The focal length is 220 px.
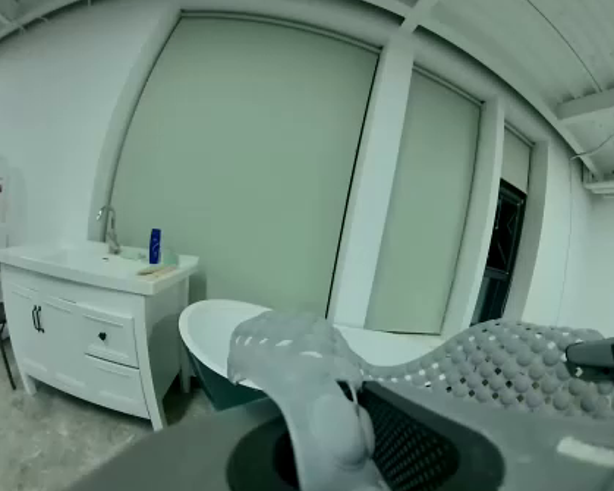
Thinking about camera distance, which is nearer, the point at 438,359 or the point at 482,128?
the point at 438,359

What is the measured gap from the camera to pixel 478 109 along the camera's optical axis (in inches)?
52.27

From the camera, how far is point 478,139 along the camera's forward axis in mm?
1341

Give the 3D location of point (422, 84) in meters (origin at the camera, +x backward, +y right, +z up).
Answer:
(-1.277, 0.756, 1.185)

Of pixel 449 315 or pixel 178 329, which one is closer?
pixel 178 329

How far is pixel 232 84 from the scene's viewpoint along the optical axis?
122.9 centimetres

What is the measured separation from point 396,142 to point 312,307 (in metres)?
1.12

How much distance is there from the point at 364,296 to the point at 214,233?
93.5cm

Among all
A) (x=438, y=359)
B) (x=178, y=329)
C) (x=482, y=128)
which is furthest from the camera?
(x=482, y=128)

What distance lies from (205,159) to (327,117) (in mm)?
750

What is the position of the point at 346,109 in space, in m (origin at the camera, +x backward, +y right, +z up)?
(-1.299, 0.218, 0.871)

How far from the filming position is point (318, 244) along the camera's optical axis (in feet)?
4.36

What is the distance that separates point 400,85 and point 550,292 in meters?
2.24

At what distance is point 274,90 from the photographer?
1.25m

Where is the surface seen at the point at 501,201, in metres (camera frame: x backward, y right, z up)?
(-1.486, 1.681, 0.446)

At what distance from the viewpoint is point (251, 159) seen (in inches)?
49.91

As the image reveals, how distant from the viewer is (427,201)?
1347 millimetres

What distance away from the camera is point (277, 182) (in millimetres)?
1289

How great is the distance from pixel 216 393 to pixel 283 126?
133.3 centimetres

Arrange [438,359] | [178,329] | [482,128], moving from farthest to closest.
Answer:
[482,128] → [178,329] → [438,359]

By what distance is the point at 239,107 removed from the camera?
1.24 m

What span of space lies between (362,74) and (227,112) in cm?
89.5

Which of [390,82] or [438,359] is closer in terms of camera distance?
[438,359]
